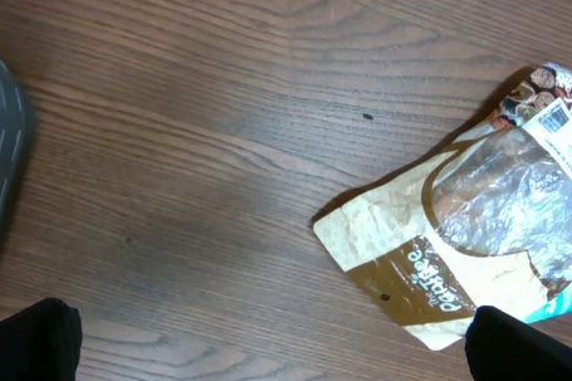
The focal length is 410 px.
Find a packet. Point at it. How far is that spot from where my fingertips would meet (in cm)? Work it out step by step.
Where the fingertips would meet: pixel (267, 324), depth ≈ 9.5 cm
Packet: pixel (483, 230), depth ≈ 28.0 cm
Forward = object depth − fingertip depth = 28.0 − 9.5 = 18.5 cm
Right of the fingertips ≈ 14.7 cm
Down from the fingertips ≈ 0.1 cm
Total distance = √(forward² + right² + down²) = √(18.5² + 14.7² + 0.1²) = 23.6 cm
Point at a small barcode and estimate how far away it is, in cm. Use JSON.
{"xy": [552, 120], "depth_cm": 28.7}
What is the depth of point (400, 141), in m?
0.32
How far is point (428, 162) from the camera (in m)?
0.31
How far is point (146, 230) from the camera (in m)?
0.31
